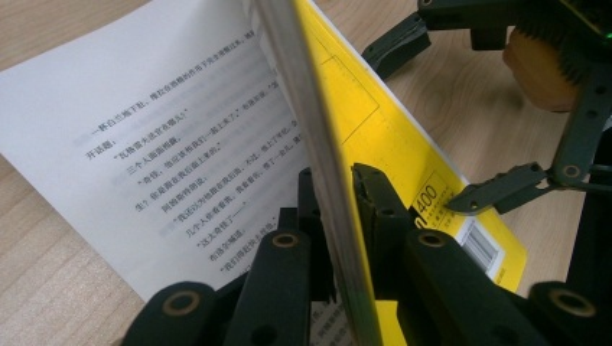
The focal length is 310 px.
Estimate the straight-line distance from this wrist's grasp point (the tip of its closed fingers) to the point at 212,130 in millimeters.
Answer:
65

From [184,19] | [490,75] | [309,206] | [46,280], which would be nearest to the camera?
[309,206]

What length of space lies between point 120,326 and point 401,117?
158 mm

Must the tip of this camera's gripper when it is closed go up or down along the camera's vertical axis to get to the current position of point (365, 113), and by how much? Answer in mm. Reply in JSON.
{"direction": "up", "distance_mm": 38}

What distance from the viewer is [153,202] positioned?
0.411 ft

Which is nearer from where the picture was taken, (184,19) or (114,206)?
(114,206)

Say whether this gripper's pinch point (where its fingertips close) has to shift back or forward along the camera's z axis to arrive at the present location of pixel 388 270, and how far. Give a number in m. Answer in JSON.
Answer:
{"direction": "back", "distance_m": 0.036}

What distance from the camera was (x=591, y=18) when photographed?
133mm

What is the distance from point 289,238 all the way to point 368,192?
2.6cm

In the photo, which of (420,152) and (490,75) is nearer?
(420,152)

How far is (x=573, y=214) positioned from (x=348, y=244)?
0.224 metres

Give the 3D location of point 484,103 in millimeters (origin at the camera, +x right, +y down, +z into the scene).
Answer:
(125, -49, 219)

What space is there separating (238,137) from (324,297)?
8.8cm

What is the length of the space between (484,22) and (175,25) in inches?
6.40

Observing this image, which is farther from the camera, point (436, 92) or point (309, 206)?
point (436, 92)

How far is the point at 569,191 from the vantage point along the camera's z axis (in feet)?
0.726

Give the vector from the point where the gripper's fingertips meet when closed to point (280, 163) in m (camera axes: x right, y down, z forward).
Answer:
(-0.022, -0.012, 0.038)

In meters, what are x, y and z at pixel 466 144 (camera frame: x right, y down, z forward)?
(0.103, -0.018, 0.201)

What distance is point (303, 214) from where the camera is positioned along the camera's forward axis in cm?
8.3

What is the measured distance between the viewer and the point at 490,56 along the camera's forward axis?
0.236m

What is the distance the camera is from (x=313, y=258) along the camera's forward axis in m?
0.081

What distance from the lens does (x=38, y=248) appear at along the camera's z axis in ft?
0.378

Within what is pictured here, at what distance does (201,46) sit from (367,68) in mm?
87

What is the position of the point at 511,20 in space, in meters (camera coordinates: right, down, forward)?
(0.106, -0.079, 0.160)

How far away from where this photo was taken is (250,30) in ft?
0.563

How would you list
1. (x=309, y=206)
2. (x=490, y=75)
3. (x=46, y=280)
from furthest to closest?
(x=490, y=75) → (x=46, y=280) → (x=309, y=206)

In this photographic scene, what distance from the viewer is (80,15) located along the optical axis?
0.145m
